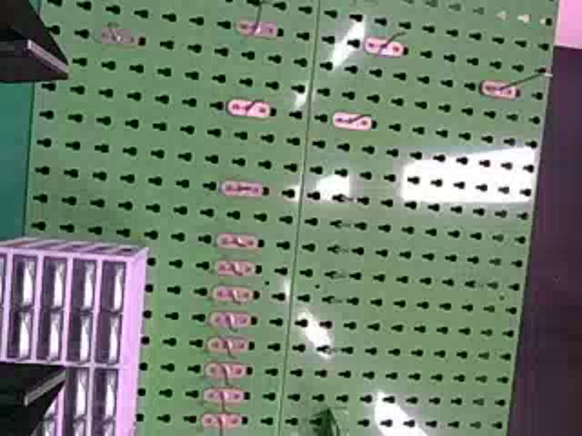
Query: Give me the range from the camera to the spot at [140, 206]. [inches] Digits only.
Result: 27.3
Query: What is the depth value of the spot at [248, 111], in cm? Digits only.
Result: 72.2
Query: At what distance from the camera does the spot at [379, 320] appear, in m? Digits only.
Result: 0.800
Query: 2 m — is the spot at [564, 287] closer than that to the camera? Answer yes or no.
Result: yes
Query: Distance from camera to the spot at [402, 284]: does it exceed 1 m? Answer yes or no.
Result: no
